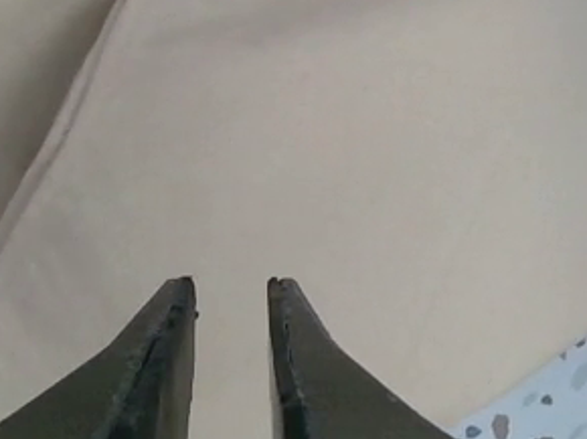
Prompt: distance from camera to the spot at (458,330) in centimeters? Number only.
Response: 33.1

Prompt: Estimate the real-world distance between the spot at (201,140) and the spot at (349,193). (Unit: centimeters) Number only.
Response: 6.3

Prompt: Based on this photo, what's the distance between the spot at (458,330) and the spot at (81,49) in centimeters? Number only.
Response: 18.7

Prompt: Give the depth of the spot at (39,328) relative to the camera. (Unit: centimeters) Number only.
Response: 25.9

Prompt: is the spot at (3,59) further away than 20 cm from cam
Response: Yes.

Prompt: Under 55 cm from the camera, the spot at (201,140)?
Response: Yes.

Prompt: Estimate the real-world distance between the spot at (39,328) and the spot at (92,207). (Unit: centimeters) Number only.
Response: 4.9

Prompt: I want to know how far the spot at (92,207) is from the camera. (Unit: centimeters) Number only.
Response: 24.1

